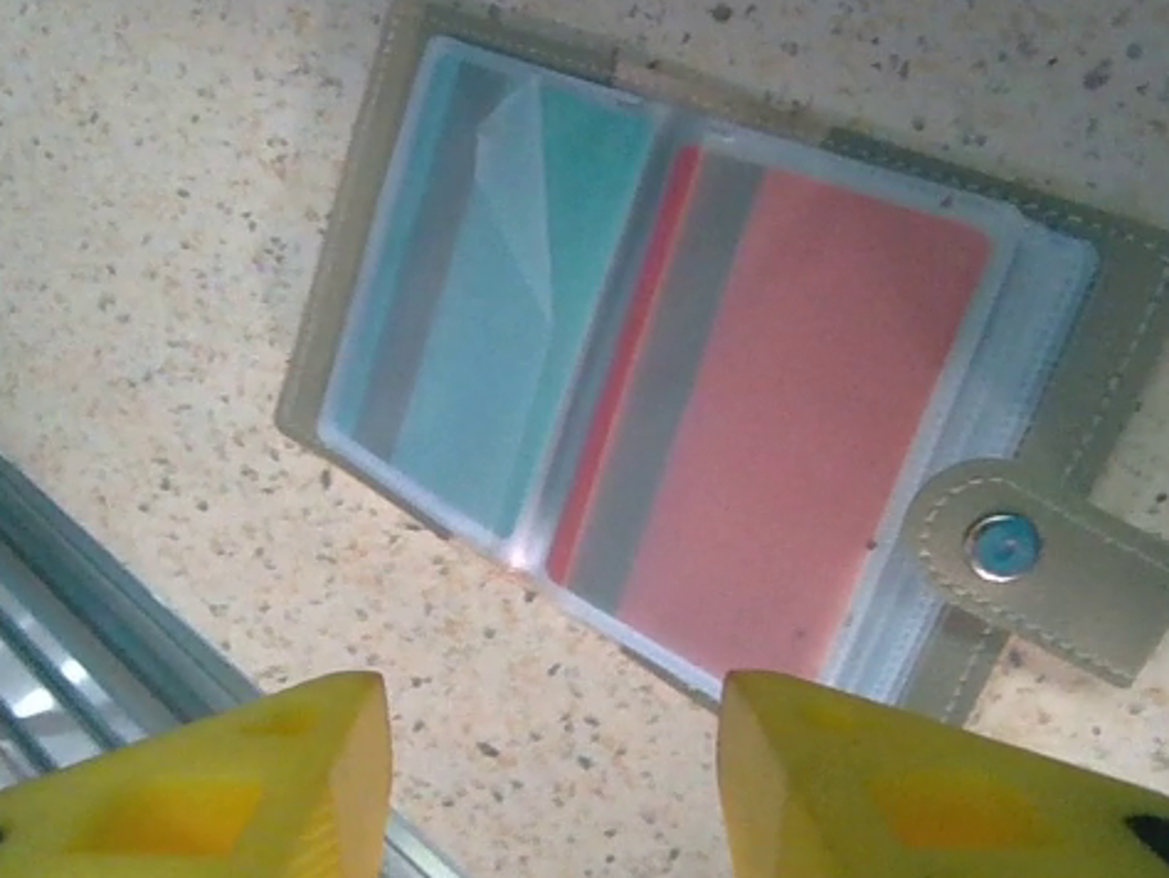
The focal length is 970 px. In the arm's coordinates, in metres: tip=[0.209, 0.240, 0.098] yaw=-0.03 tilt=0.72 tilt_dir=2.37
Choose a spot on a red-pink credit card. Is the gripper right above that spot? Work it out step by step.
Red-pink credit card: pixel (800, 304)
Spot straight below the gripper: (812, 569)
Offset right in the image ≈ -0.001 m
Offset up in the image ≈ 0.044 m
Image right, in the arm's axes = (cos(yaw), sin(yaw)) = (cos(-0.03), sin(-0.03)) = (1.000, -0.030)
Image up, in the arm's axes = (-sin(yaw), cos(yaw)) = (0.030, 1.000)
Move = offset right * image right + offset up * image up = -0.001 * (1.000, -0.030) + 0.044 * (0.030, 1.000) = (0.000, 0.044) m
Goal = tip + move = (0.209, 0.240) + (0.000, 0.044) = (0.209, 0.284) m
Distance to move = sqrt(0.000^2 + 0.044^2) = 0.044 m
Lined up (within 0.02 m)? 0.044 >= 0.02, so no
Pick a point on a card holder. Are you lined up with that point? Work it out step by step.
Card holder: pixel (659, 334)
Spot straight below the gripper: (812, 569)
Offset right in the image ≈ -0.026 m
Offset up in the image ≈ 0.039 m
Image right, in the arm's axes = (cos(yaw), sin(yaw)) = (cos(-0.03), sin(-0.03)) = (1.000, -0.030)
Image up, in the arm's axes = (-sin(yaw), cos(yaw)) = (0.030, 1.000)
Move = offset right * image right + offset up * image up = -0.026 * (1.000, -0.030) + 0.039 * (0.030, 1.000) = (-0.025, 0.040) m
Goal = tip + move = (0.209, 0.240) + (-0.025, 0.040) = (0.184, 0.280) m
Distance to move = sqrt((-0.025)^2 + 0.040^2) = 0.047 m
Lined up (within 0.02 m)? 0.047 >= 0.02, so no
